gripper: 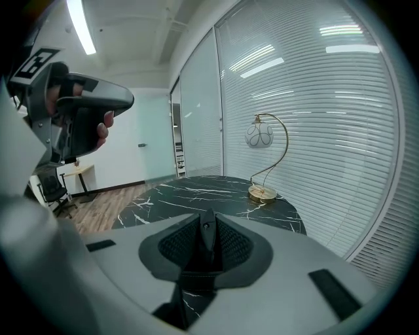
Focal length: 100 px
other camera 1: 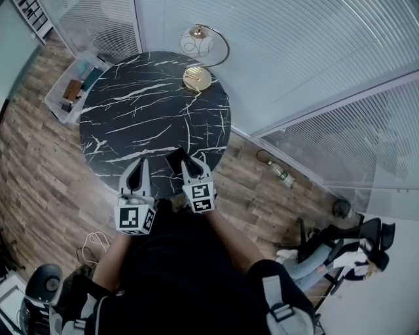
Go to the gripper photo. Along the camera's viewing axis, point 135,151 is 215.7 centimetres out.
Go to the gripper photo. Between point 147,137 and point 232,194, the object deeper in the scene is point 147,137.
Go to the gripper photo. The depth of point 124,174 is 209.0 centimetres.
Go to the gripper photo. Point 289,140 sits 43.1 centimetres from the camera.
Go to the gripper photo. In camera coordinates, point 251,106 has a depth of 57.0 centimetres.
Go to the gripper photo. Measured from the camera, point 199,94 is 104.6 centimetres away.
